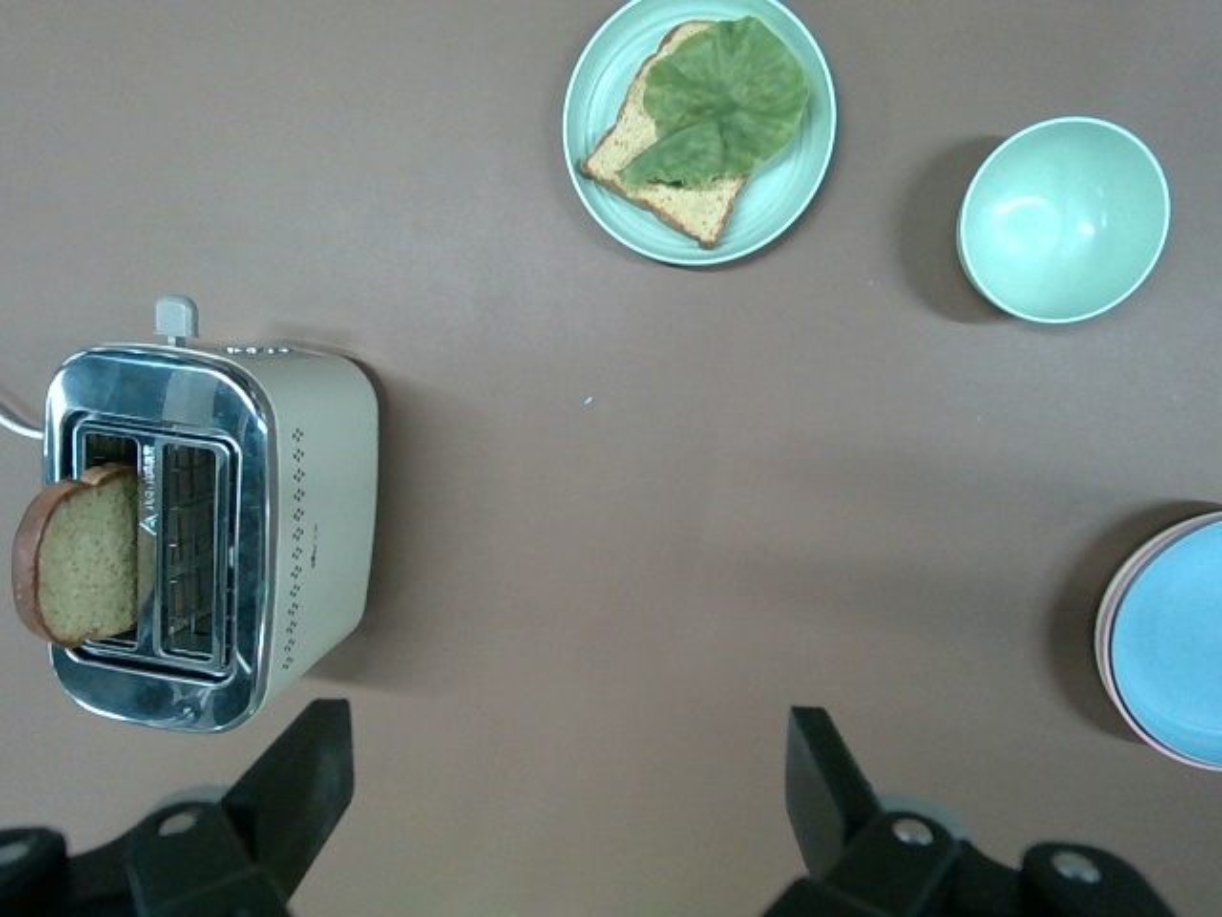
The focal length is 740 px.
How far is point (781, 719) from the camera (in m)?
0.62
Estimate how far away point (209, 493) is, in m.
0.48
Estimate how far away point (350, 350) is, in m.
0.61
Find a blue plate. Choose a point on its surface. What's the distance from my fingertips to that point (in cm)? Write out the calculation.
Where the fingertips would meet: pixel (570, 746), depth ≈ 16.4 cm
Blue plate: pixel (1173, 639), depth ≈ 55.9 cm
Forward = object depth − fingertip depth = 55.9 − 16.4 = 39.5 cm
Right of the fingertips ≈ 43.4 cm
Down from the fingertips ≈ 6.9 cm
Distance = √(forward² + right² + down²) = √(39.5² + 43.4² + 6.9²) = 59.1 cm
